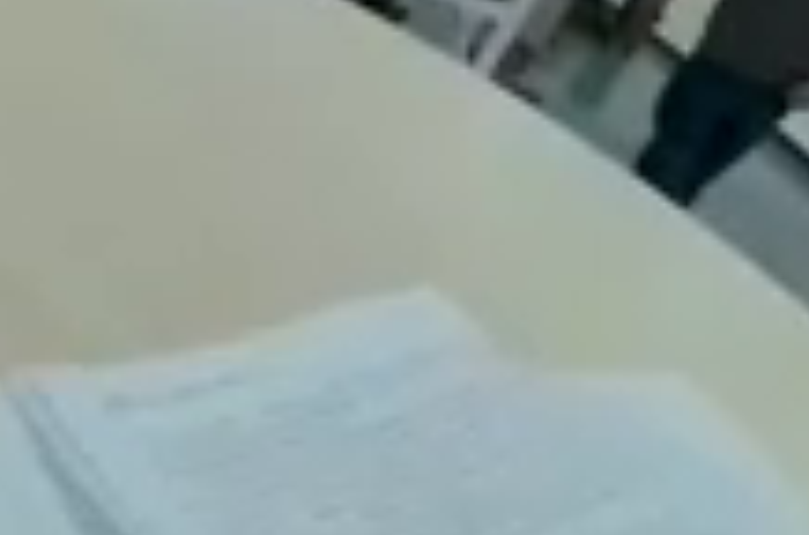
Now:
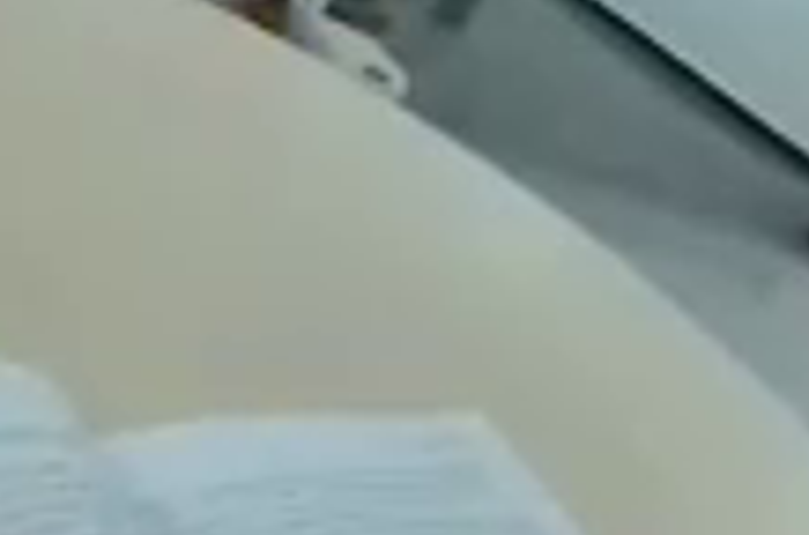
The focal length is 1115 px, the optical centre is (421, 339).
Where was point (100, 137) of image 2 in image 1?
[421, 158]
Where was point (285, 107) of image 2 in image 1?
[539, 153]
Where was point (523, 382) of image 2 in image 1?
[753, 383]
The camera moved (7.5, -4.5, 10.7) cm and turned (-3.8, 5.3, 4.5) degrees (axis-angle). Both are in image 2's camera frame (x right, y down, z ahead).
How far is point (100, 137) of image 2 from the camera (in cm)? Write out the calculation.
In image 1: (421, 158)
Lens distortion: too large to triangulate
Estimated depth ≈ 46.6 cm
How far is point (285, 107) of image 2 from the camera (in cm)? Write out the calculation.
In image 1: (539, 153)
Lens distortion: small
Without the rotation = (539, 153) rotated by (3.8, -5.3, -4.5) degrees = (418, 72)
Parallax in x = 418 - 285 = 133 px
Pixels from centre = 418 - 421 = -3 px
Depth = (focal length · move right - pixels from centre · move ahead) / parallax = (1115 · 7.5 - (-3) · 10.7) / 133 = (8362.5 - (-32.1)) / 133 = 8394.6 / 133 = 63.1 cm
